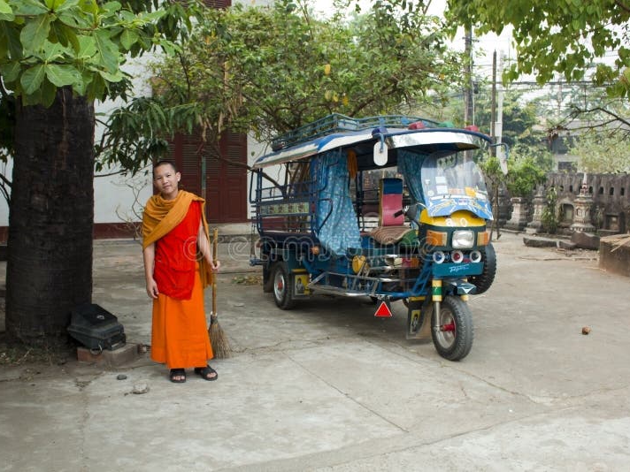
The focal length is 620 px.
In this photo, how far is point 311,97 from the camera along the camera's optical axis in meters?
8.80

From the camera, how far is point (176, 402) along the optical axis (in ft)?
14.4

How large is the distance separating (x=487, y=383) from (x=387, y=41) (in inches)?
219

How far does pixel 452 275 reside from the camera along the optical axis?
18.1 ft

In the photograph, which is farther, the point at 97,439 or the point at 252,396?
the point at 252,396

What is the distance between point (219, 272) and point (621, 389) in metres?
6.86

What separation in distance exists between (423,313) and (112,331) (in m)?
2.80

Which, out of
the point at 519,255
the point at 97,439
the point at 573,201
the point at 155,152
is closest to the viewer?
the point at 97,439

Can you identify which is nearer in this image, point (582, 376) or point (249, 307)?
point (582, 376)

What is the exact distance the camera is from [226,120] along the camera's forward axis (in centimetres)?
973

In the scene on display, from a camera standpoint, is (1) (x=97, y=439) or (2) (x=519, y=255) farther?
(2) (x=519, y=255)

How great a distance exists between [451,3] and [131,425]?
6594mm

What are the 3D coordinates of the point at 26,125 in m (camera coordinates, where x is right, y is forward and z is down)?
(-2.40, 5.14, -0.91)

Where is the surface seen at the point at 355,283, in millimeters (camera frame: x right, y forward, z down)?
(410, 6300, 481)

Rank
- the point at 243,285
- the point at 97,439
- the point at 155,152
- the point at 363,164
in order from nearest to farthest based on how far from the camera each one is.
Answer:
the point at 97,439 → the point at 155,152 → the point at 363,164 → the point at 243,285

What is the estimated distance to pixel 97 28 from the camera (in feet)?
8.77

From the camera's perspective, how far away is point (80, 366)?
201 inches

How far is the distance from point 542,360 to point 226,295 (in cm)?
435

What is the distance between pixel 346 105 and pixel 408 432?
582cm

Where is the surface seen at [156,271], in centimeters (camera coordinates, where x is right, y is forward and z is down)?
(-125, 486, 28)

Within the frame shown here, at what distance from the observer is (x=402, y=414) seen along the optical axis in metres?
4.23

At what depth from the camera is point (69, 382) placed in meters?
4.75

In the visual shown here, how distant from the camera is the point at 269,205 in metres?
7.86
